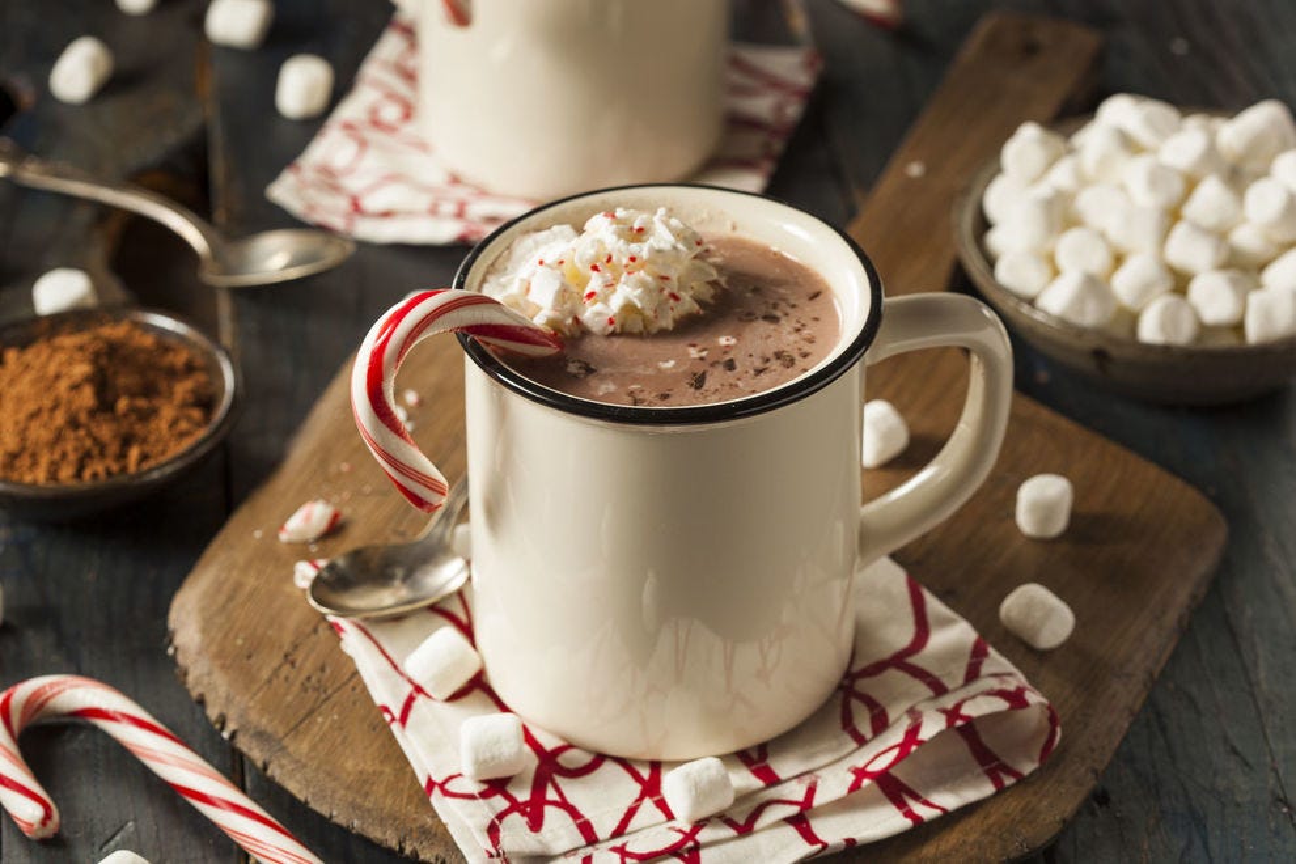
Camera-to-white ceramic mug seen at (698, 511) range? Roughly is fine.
about 48 cm
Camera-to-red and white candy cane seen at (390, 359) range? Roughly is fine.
about 47 cm
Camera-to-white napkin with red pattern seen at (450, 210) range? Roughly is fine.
about 70 cm
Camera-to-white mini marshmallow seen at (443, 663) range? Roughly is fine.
about 53 cm
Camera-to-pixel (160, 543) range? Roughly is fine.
about 60 cm
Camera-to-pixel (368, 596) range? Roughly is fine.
about 56 cm
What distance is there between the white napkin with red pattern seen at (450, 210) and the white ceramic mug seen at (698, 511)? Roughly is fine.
about 24 cm
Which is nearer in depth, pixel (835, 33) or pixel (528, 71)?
pixel (528, 71)
